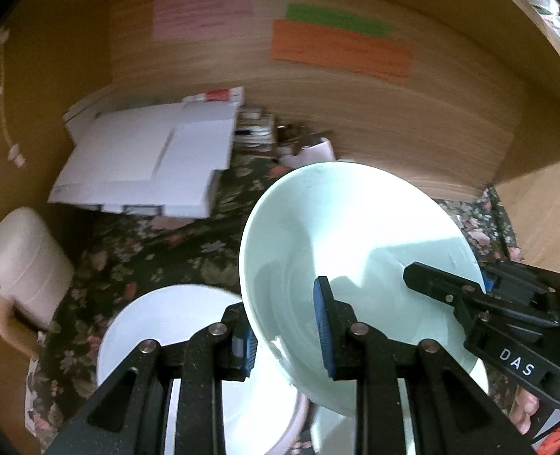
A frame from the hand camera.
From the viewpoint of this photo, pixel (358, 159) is 37.6cm away.
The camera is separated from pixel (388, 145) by 35.4cm.
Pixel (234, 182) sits 24.5cm from the camera.
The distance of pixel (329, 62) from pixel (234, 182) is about 21.4cm.
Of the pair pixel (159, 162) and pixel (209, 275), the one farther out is pixel (209, 275).
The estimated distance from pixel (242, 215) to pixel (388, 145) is 26.9cm.
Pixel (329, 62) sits 26.3cm from the camera.
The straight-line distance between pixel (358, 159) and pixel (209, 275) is 29.9cm.
